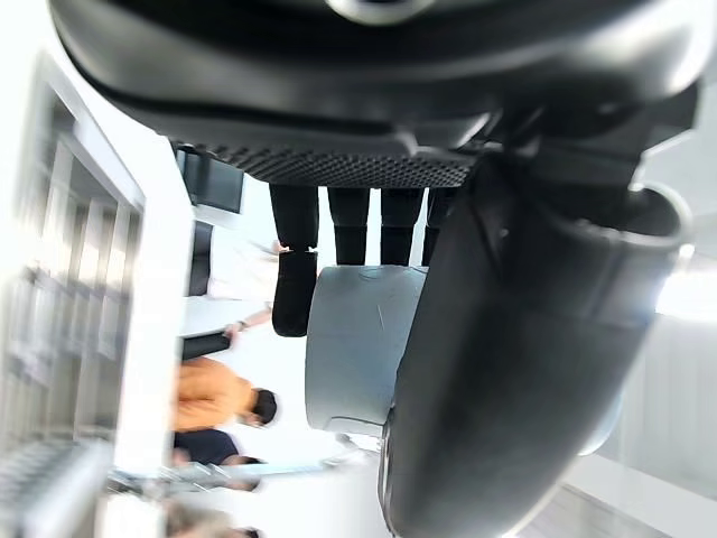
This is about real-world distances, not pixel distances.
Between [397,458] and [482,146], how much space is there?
0.07 m

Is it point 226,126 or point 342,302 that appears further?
point 342,302

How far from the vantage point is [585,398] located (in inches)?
1.96

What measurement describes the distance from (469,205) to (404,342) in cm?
7.8

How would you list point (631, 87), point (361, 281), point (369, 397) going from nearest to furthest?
point (631, 87), point (369, 397), point (361, 281)

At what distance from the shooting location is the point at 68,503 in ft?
1.05

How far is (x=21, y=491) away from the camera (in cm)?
29.7

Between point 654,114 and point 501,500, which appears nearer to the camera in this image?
point 654,114

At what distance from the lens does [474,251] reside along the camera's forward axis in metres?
0.05

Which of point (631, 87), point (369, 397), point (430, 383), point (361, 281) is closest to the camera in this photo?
point (631, 87)

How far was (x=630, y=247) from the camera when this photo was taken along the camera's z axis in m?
0.04

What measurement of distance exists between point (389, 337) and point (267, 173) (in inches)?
2.71

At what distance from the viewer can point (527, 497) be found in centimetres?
6.2

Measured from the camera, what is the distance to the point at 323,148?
60 millimetres

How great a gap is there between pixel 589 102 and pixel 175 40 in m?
0.05

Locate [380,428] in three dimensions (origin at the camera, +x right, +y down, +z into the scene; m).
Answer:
(0.002, 0.048, 0.113)

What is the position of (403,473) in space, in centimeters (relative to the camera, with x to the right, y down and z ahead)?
(0.6, 4.0, 7.1)

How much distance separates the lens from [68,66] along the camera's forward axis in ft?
0.85

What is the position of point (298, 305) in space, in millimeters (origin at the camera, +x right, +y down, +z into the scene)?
(-32, 8, 142)

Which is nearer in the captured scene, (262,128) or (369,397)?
(262,128)

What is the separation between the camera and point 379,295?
0.13 metres

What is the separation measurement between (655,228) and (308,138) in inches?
2.01

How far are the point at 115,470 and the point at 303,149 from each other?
64.7cm
